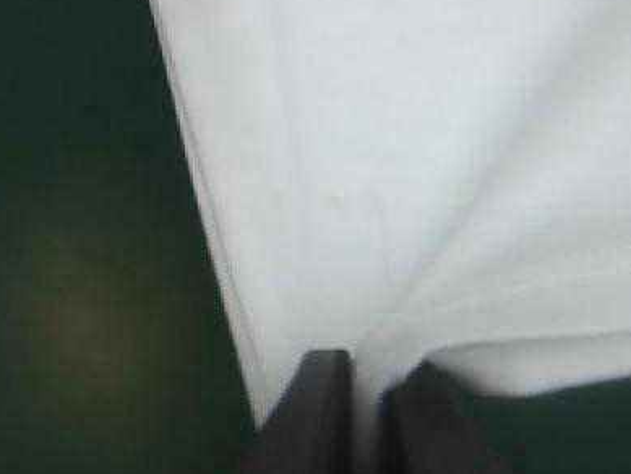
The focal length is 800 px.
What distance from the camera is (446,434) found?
91mm

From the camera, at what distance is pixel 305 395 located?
101 mm

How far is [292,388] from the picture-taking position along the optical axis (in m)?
0.103

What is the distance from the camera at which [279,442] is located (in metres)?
0.090
